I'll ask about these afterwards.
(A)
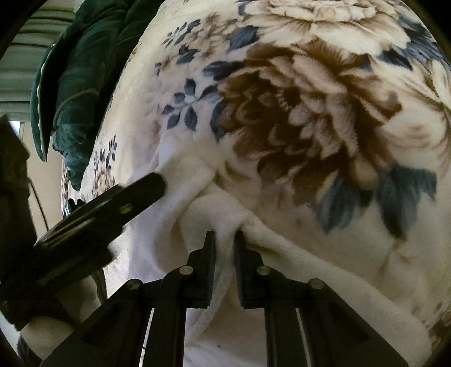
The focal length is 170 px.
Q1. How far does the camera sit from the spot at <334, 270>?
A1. 3.1 inches.

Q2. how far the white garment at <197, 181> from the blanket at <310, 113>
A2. 3.6 inches.

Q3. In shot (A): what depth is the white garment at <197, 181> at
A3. 5.0 inches.

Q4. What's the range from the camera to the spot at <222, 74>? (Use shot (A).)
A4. 5.2 inches.

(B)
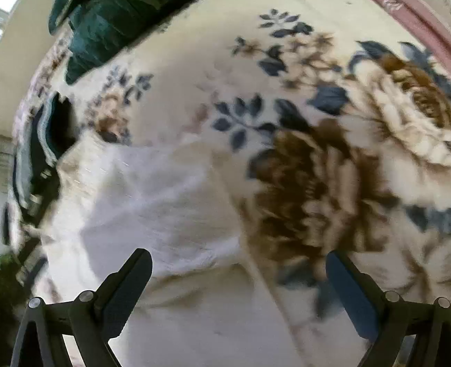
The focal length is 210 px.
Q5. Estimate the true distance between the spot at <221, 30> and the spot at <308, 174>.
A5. 10.1 inches.

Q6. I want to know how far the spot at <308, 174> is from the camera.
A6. 8.2 inches.

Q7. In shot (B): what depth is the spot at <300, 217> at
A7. 8.1 inches.

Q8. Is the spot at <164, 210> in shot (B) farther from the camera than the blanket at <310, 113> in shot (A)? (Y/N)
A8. Y.

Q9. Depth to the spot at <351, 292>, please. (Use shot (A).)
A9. 2.7 inches.

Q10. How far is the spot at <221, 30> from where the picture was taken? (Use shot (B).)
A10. 10.8 inches.

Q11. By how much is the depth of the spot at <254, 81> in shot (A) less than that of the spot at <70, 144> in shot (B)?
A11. 11.6 inches.

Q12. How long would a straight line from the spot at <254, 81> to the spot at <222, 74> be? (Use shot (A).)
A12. 1.4 inches.

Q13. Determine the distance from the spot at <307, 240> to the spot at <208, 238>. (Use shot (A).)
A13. 2.4 inches.

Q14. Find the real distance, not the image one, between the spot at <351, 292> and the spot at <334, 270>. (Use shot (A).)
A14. 0.8 inches.

